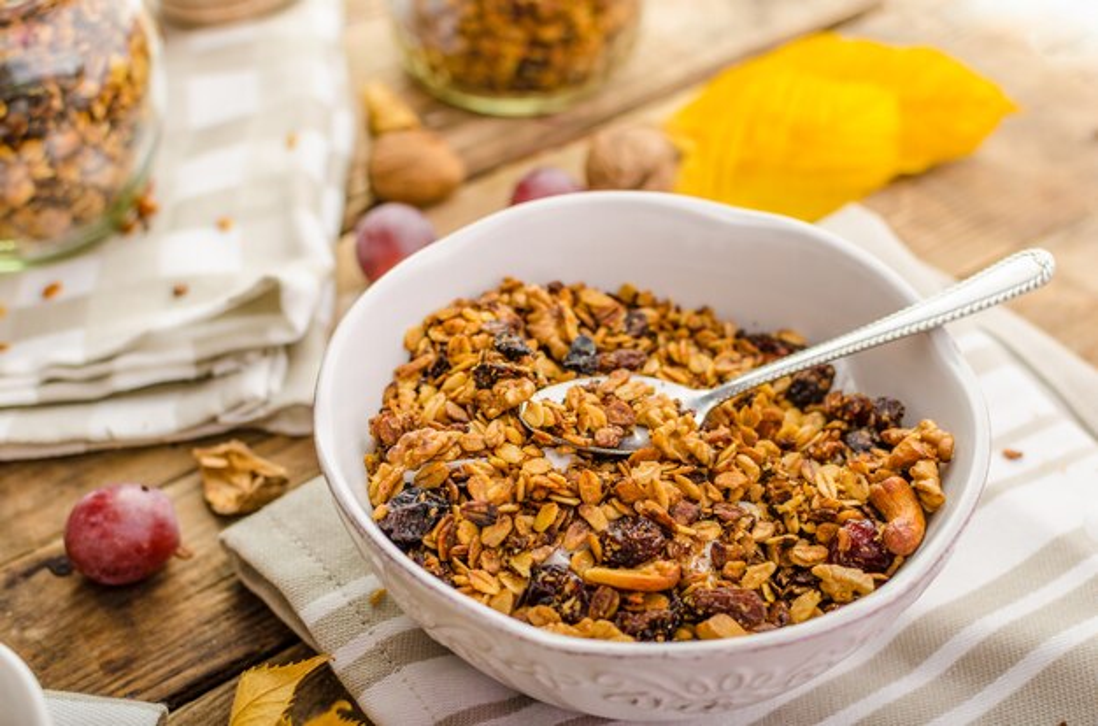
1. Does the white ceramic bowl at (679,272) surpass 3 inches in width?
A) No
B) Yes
B)
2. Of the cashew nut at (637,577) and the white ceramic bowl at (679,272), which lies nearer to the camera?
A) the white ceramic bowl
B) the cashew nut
B)
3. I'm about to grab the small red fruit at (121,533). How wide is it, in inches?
1 inch.
